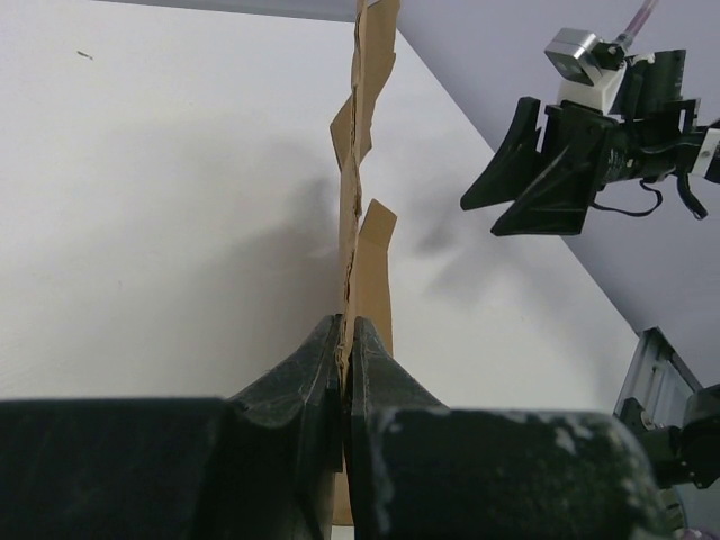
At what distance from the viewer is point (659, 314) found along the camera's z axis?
2.410ft

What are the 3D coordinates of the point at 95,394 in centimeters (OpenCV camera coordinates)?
(-16.7, 7.4, 27.0)

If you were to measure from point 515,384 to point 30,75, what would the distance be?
21.40 inches

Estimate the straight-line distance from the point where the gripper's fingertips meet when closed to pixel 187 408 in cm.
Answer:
11.6

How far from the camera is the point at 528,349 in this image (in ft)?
1.778

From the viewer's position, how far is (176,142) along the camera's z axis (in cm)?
39.7

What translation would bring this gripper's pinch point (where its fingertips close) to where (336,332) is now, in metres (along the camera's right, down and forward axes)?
(-0.003, 0.000, -0.026)

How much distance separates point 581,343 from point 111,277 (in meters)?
0.584

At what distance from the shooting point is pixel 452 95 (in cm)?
82.4

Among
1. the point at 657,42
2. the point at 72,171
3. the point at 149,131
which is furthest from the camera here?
the point at 657,42

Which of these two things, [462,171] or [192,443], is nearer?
[192,443]

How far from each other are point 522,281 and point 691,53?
1.291 feet

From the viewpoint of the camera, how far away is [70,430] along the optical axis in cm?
3.3

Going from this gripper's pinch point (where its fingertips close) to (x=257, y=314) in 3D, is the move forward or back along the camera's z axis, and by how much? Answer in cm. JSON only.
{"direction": "forward", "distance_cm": 21.0}

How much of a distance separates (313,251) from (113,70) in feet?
0.804

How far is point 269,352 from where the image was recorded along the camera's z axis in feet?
1.145

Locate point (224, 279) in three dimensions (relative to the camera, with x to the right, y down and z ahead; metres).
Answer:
(-0.114, 0.004, 0.358)

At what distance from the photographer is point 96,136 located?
355mm

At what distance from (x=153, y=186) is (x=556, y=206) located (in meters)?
0.346

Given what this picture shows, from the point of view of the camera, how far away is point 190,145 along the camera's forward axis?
40.5 centimetres

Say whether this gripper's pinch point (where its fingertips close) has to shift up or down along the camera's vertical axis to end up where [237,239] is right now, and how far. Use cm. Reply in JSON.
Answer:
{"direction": "up", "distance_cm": 4.7}

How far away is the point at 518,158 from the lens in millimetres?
425

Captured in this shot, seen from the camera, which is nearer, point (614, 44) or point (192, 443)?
point (192, 443)

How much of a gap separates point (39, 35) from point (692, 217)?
0.836 metres

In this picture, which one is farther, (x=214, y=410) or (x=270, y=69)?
(x=270, y=69)

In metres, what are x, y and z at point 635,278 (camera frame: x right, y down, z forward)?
(0.458, 0.007, 0.739)

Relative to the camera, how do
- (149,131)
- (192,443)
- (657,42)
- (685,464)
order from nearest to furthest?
1. (192,443)
2. (149,131)
3. (685,464)
4. (657,42)
